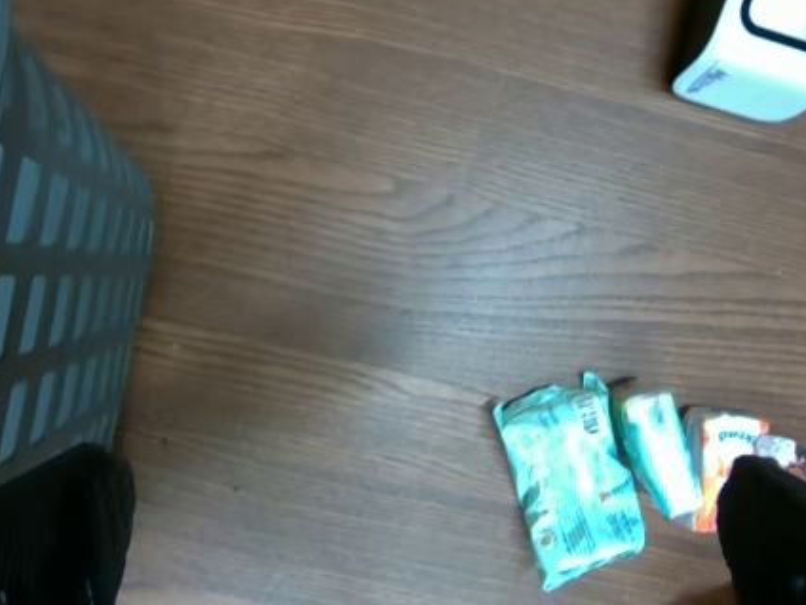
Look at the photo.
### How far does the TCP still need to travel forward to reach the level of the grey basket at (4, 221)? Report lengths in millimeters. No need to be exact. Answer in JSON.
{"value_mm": 88}

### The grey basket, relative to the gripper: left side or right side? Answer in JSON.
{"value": "left"}

